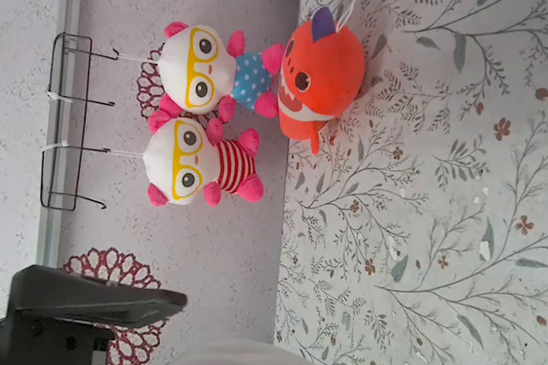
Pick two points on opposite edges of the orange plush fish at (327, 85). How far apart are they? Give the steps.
True span: about 9.8 cm
Endpoints: (284, 56), (351, 102)
Span in pixels = sqrt((351 - 284)^2 + (102 - 56)^2) = 81 px
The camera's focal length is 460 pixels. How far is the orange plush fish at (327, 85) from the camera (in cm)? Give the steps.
Depth = focal length * true span / span in pixels = 460 * 9.8 / 81 = 55.7 cm
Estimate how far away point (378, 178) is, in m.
0.541
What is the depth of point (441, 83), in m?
0.459
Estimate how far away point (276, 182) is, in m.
0.824
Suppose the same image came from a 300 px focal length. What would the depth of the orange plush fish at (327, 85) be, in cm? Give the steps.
Depth = focal length * true span / span in pixels = 300 * 9.8 / 81 = 36.3 cm
